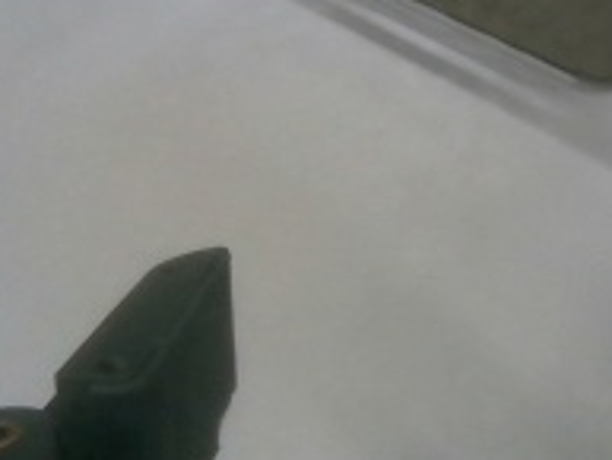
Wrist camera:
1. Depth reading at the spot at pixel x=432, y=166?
Approx. 21.9 centimetres.
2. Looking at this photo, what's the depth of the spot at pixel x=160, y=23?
Approx. 28.9 centimetres.
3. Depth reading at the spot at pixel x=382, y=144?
Approx. 22.8 centimetres.
